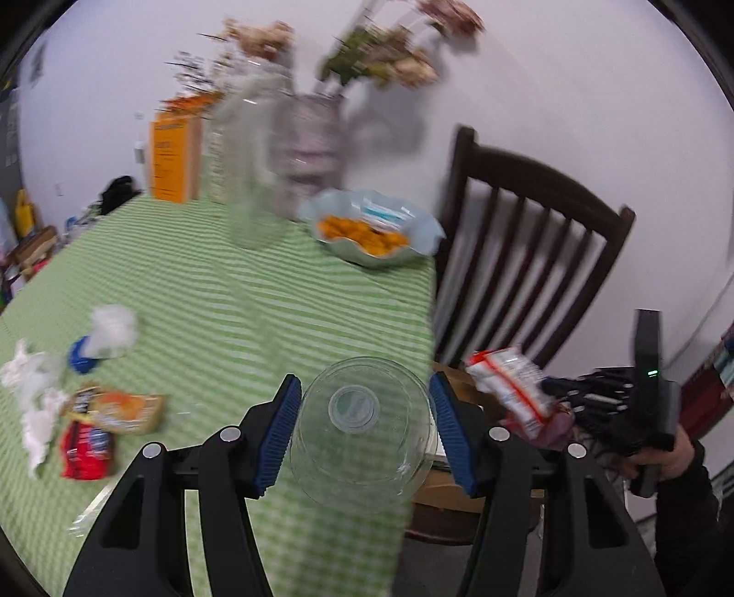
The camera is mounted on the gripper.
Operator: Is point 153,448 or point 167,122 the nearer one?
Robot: point 153,448
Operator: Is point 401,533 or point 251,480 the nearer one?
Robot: point 251,480
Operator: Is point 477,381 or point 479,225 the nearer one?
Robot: point 477,381
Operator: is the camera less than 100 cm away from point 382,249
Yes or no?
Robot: yes
